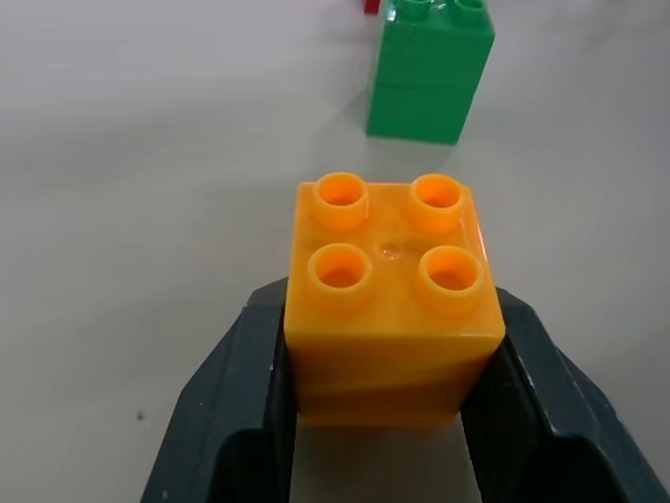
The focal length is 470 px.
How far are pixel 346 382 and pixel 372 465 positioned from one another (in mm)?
15

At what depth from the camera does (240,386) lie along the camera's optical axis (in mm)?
61

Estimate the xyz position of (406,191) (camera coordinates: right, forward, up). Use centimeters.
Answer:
(1.4, 8.8, 1.1)

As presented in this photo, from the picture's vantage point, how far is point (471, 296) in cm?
6.6

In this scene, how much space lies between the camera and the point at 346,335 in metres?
0.066

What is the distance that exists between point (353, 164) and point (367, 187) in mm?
66

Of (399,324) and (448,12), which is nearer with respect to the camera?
(399,324)

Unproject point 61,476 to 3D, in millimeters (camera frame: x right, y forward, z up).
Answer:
(-51, 86, -42)

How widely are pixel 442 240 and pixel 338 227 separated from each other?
0.058 ft

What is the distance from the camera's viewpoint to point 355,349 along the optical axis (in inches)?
2.71

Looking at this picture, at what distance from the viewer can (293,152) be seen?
154 millimetres

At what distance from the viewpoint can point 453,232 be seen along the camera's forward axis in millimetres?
81

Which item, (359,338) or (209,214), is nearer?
(359,338)

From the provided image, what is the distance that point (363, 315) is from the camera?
0.068 metres

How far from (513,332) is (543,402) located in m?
0.013

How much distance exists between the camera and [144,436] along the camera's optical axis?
0.088m

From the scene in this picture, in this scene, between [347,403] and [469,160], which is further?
[469,160]
